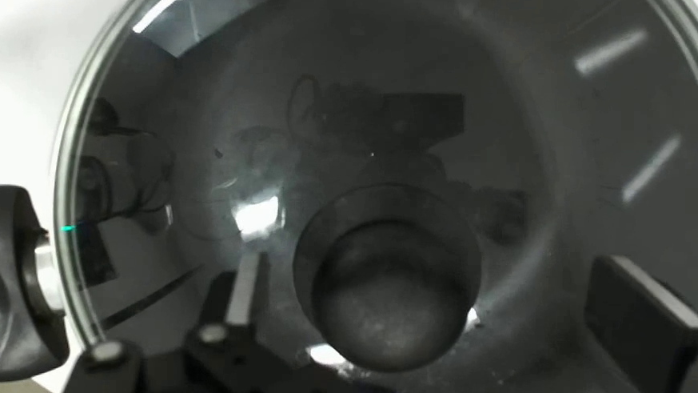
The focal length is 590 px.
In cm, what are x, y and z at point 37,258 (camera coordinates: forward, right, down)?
(23.4, -12.8, 2.5)

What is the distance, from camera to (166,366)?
0.111 meters

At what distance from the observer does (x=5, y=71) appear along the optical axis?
306 mm

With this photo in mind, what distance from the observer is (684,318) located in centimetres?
13.1

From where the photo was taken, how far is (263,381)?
96 millimetres

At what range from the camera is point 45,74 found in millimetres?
306

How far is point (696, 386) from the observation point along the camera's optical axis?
97 millimetres

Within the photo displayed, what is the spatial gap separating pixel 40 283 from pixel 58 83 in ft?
0.408

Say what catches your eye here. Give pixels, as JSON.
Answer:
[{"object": "knob", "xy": [394, 304]}]

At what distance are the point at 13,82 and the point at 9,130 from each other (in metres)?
0.027

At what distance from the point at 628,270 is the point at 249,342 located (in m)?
0.097

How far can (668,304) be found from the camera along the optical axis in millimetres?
135

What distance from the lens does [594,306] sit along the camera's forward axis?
16.2 centimetres

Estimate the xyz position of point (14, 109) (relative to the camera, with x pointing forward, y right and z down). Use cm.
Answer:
(31.1, -18.2, -4.7)

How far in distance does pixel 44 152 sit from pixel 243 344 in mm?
259
